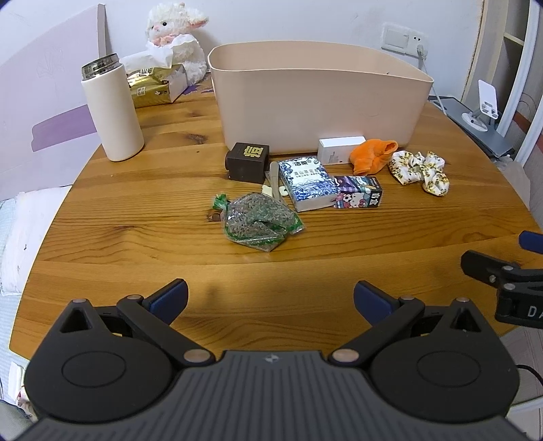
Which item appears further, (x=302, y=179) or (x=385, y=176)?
(x=385, y=176)

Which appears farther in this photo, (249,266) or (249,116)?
(249,116)

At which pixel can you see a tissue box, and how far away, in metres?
[156,83], 0.404 metres

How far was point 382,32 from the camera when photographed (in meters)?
0.508

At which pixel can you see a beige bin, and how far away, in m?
(319, 102), 0.238 m

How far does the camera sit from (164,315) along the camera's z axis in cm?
10.4

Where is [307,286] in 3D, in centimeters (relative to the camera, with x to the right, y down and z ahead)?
(2.8, 5.2, 19.2)

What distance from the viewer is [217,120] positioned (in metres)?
0.369

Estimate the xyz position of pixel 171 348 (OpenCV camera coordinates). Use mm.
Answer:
(-29, 37, 62)

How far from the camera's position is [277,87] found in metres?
0.219

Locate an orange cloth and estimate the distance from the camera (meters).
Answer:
[371, 156], 0.261 meters

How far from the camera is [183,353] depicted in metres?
0.060

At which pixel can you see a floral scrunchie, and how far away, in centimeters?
(420,171), 26.2 centimeters

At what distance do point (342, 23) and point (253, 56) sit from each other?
368 mm

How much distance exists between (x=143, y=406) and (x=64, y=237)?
27.8 cm

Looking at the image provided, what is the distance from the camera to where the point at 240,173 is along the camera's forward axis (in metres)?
0.264

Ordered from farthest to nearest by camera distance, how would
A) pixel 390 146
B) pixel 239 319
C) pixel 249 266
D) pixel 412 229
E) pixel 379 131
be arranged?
pixel 379 131, pixel 390 146, pixel 412 229, pixel 249 266, pixel 239 319

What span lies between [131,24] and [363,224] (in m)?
0.715

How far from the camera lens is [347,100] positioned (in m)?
0.239

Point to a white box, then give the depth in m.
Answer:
(339, 149), 0.276 m

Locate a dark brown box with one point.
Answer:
[247,162]

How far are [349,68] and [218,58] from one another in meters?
0.230

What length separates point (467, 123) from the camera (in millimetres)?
513
